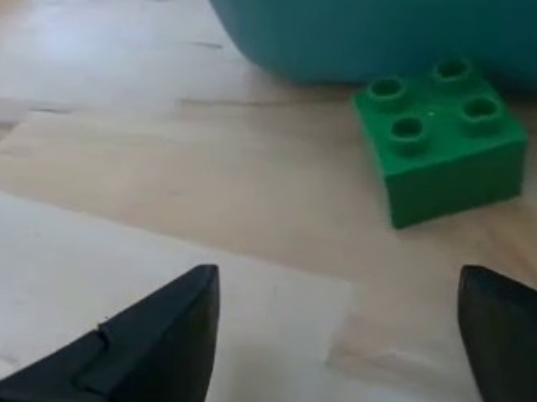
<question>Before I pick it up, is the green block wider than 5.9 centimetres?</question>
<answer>No.</answer>
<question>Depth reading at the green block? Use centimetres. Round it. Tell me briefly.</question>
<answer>It's about 13 centimetres away.</answer>
